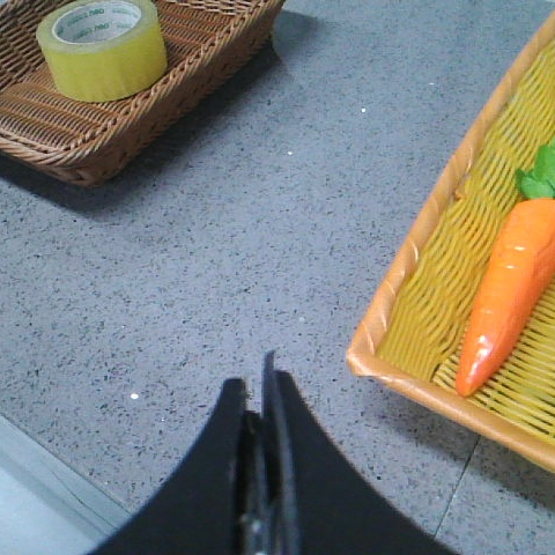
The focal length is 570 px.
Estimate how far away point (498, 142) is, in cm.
38.5
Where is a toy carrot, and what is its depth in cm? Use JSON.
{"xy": [531, 245], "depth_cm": 33.4}
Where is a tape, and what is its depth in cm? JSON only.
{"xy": [104, 51], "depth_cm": 48.7}
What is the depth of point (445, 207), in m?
0.339
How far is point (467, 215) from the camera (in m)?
0.355
